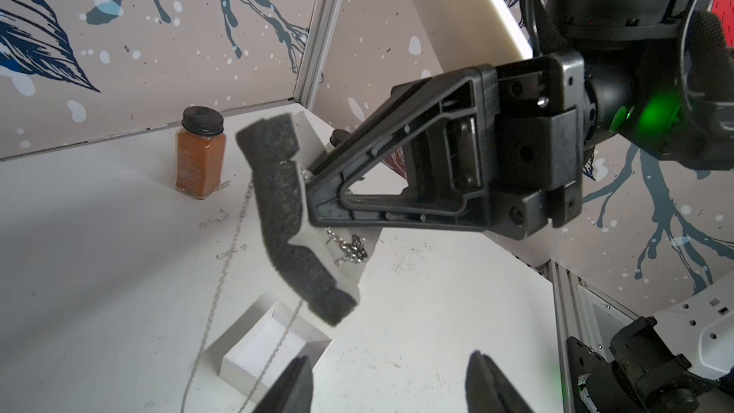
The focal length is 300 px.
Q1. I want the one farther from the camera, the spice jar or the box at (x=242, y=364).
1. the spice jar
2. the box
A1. 1.

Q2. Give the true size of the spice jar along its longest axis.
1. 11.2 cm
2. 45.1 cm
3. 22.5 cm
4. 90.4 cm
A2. 1.

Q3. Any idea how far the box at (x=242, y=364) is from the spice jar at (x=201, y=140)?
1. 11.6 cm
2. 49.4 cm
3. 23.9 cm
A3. 3.

